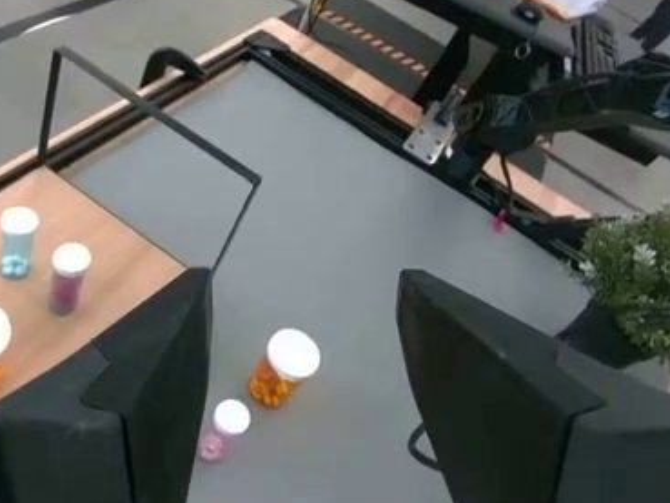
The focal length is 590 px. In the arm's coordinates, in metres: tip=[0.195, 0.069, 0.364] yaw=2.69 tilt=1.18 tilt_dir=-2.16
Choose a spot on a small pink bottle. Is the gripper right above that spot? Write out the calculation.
Small pink bottle: at (231, 414)
Spot straight below the gripper: below the image
Gap right in the image: about 0.078 m
Gap up in the image: about 0.129 m
Image right, in the arm's axes = (cos(yaw), sin(yaw)) = (cos(2.69), sin(2.69)) = (-0.900, 0.436)
Image up, in the arm's axes = (-sin(yaw), cos(yaw)) = (-0.436, -0.900)
Move = gap right * image right + gap up * image up = 0.078 * (-0.900, 0.436) + 0.129 * (-0.436, -0.900) = (-0.126, -0.082) m
Target = tip + move = (0.195, 0.069) + (-0.126, -0.082) = (0.069, -0.013) m
Length of the move = sqrt((-0.126)^2 + (-0.082)^2) = 0.150 m
Lined up (within 0.02 m)? 0.150 >= 0.02, so no
